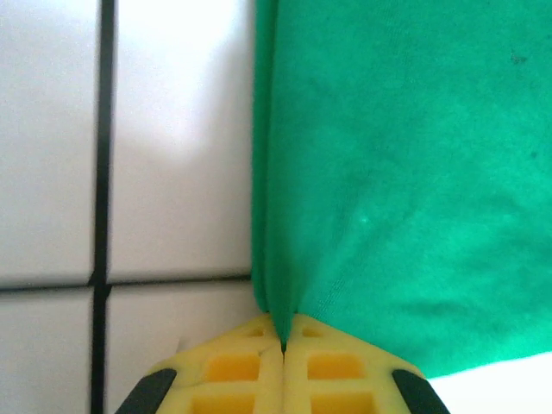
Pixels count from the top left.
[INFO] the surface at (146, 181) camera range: 0.087 m
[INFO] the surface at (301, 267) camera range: 0.101 m
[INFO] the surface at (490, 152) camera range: 0.122 m
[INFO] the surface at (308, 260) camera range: 0.102 m
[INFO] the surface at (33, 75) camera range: 0.077 m
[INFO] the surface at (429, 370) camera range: 0.121 m
